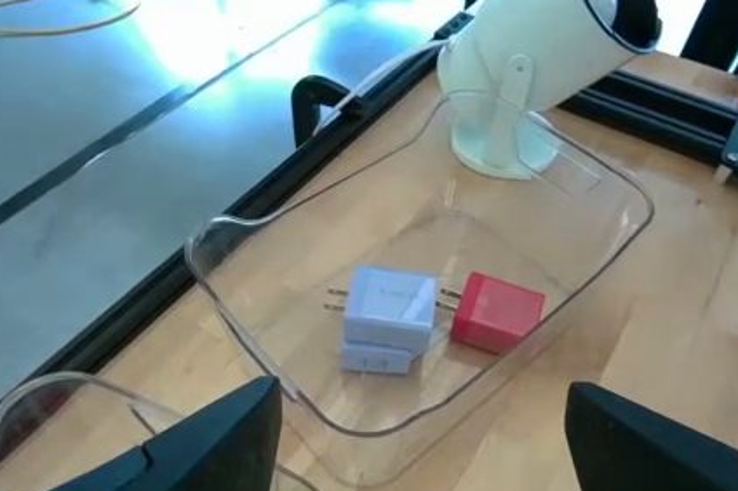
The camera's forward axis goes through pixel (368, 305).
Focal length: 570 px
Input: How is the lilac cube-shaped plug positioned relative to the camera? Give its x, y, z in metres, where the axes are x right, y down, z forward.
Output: [0.014, 0.008, 0.354]
